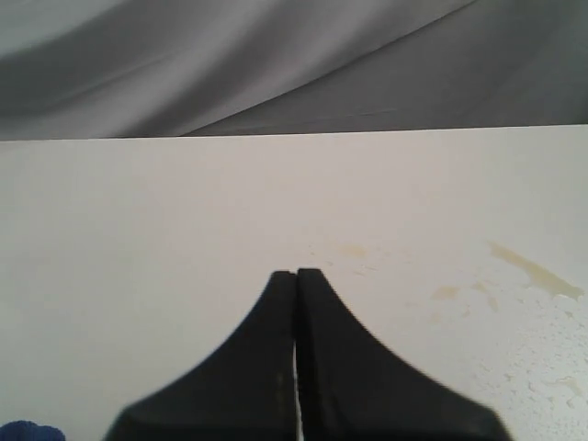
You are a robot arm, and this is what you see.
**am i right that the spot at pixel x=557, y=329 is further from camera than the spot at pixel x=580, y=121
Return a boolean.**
false

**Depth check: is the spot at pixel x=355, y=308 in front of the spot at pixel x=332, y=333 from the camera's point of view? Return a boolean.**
false

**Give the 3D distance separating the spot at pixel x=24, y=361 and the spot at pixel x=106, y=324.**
6.1 cm

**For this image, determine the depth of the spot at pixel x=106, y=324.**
37.7 cm

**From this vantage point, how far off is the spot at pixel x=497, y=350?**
33.5 cm

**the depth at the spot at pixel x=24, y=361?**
34.9 cm

